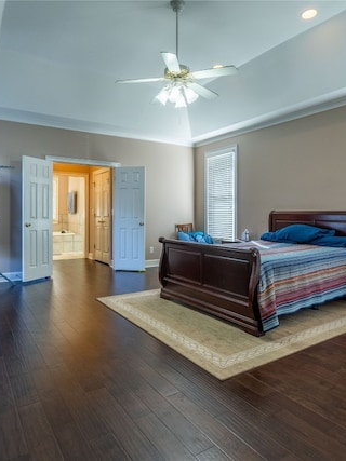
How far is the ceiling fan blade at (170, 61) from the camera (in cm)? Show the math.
Edges: (167, 52), (175, 73)
Real span ≈ 23.3 cm
Span in the image = sqrt((175 - 167)^2 + (73 - 52)^2) = 22 px
Focal length ≈ 320 px
Distance = focal length * real span / span in the image = 320 * 23.3 / 22 = 338.9 cm
